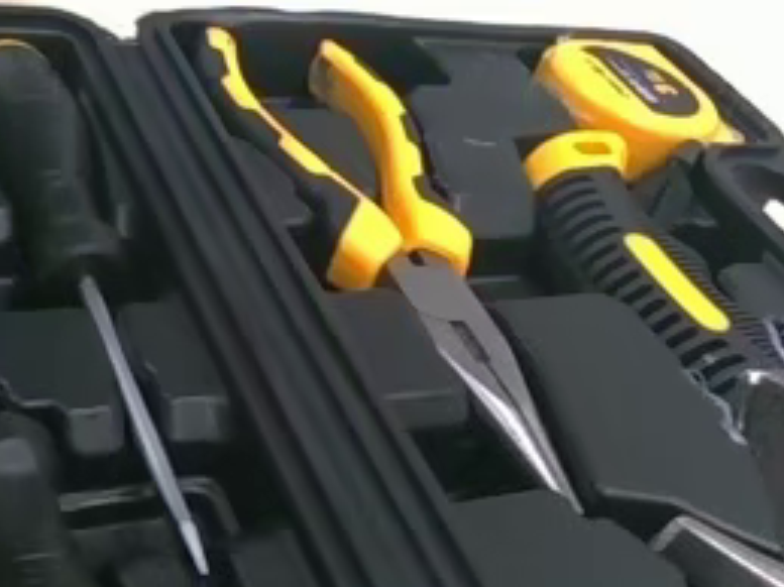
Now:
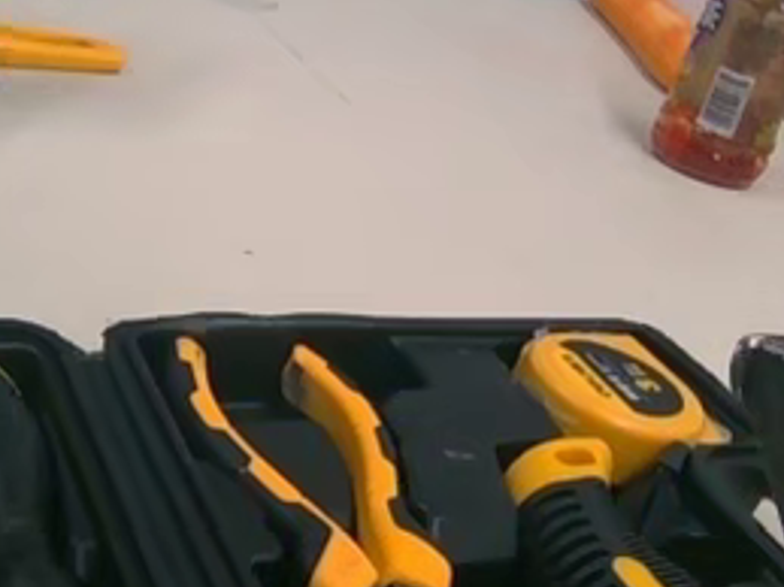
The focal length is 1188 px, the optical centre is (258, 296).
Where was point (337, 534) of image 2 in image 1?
[364, 202]
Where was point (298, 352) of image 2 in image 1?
[325, 47]
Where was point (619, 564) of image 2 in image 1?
[630, 239]
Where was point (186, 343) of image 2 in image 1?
[217, 33]
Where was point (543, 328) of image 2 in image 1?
[565, 35]
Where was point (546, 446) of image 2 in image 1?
[564, 137]
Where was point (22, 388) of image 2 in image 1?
[60, 69]
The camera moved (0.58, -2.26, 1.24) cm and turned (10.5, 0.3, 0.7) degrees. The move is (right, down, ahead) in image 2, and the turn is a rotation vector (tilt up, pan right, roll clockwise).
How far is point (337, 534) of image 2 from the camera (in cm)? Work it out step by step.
In image 1: (364, 202)
Lens distortion: small
Corrected for the turn = (364, 202) rotated by (-10.5, -0.3, -0.7) degrees = (358, 419)
Shift in y = 419 - 534 = -115 px
Pixels from centre = 419 - 296 = 123 px
Depth = (focal length · move down - pixels from centre · move ahead) / shift = (1188 · (-2.26) - 123 · 1.24) / (-115) = (-2684.88 - 152.52) / (-115) = -2837.4 / (-115) = 24.7 cm
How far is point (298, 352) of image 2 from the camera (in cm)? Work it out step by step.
In image 1: (325, 47)
Lens distortion: small
Corrected for the turn = (325, 47) rotated by (-10.5, -0.3, -0.7) degrees = (316, 268)
Shift in y = 268 - 352 = -84 px
Pixels from centre = 268 - 296 = -28 px
Depth = (focal length · move down - pixels from centre · move ahead) / shift = (1188 · (-2.26) - (-28) · 1.24) / (-84) = (-2684.88 - (-34.72)) / (-84) = -2650.16 / (-84) = 31.5 cm
